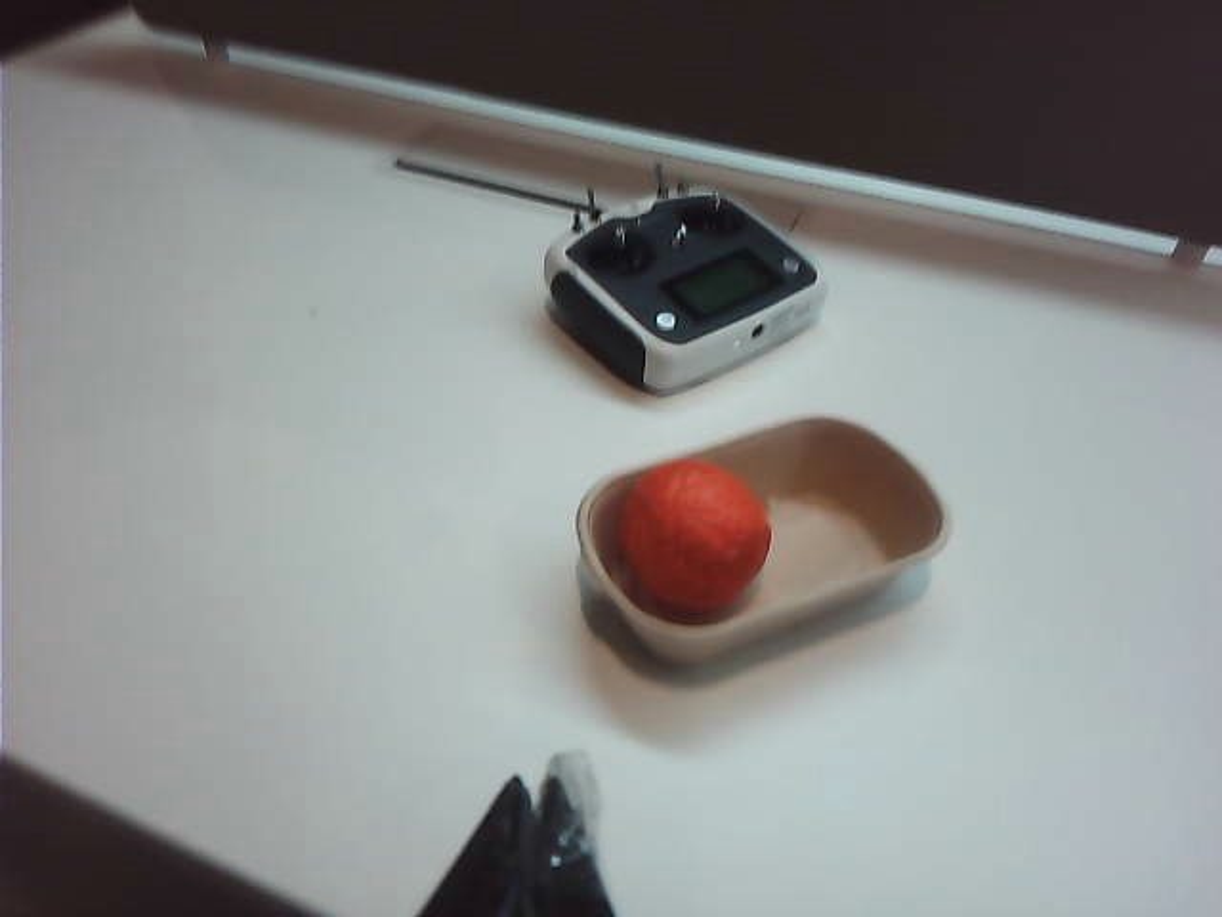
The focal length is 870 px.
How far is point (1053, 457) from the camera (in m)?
0.549
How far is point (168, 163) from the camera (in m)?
0.797
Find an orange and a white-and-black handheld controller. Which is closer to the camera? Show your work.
Orange: pixel (694, 524), depth ≈ 40.6 cm
White-and-black handheld controller: pixel (676, 287), depth ≈ 58.9 cm
Depths: 40.6 < 58.9
Closer to the camera: orange
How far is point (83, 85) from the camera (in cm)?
91.9
